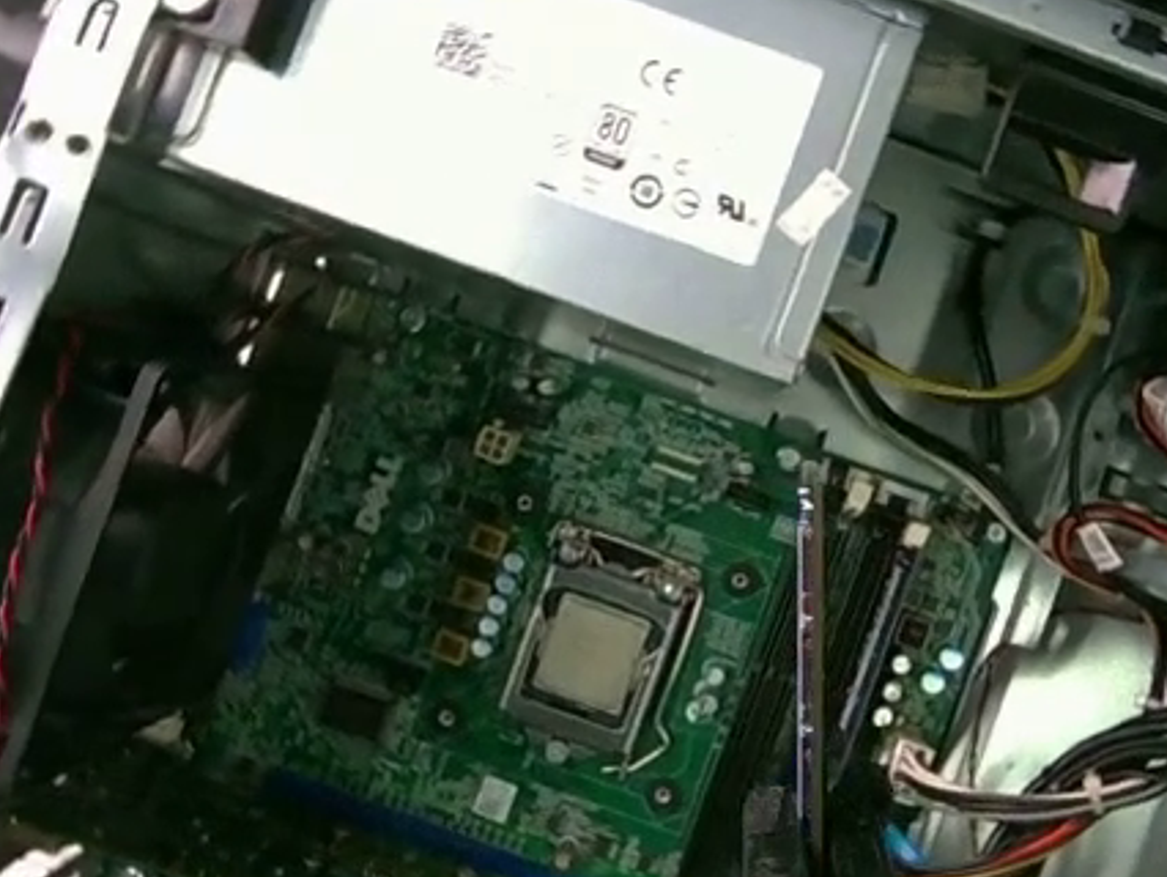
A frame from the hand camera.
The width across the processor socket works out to 2 in.
